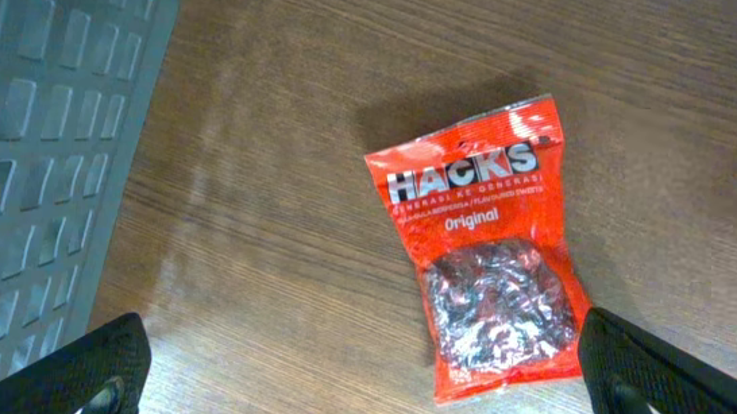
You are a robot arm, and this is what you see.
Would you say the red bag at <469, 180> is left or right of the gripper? My answer: right.
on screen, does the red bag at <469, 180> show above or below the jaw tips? In the picture, the red bag at <469, 180> is above the jaw tips.
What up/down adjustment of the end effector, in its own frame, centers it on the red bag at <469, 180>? The gripper should go 0.041m down.
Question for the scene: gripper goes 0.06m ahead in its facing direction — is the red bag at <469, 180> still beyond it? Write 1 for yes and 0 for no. 1
